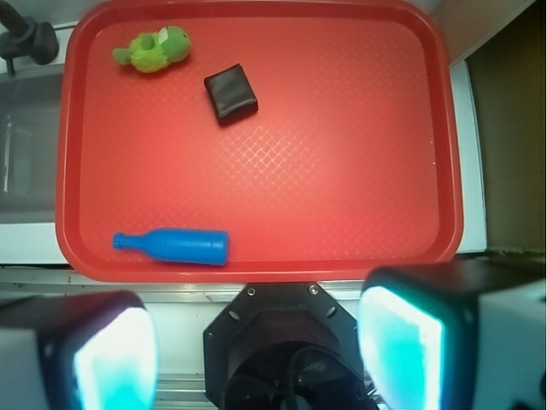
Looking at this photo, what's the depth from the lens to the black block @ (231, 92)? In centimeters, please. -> 29 centimeters
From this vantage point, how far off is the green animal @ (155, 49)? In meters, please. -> 0.29 meters
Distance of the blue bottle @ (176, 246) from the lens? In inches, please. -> 11 inches
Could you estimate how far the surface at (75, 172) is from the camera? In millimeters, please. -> 298 millimeters
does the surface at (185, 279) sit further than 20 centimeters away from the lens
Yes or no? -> Yes
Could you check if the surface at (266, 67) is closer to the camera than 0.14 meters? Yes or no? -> No
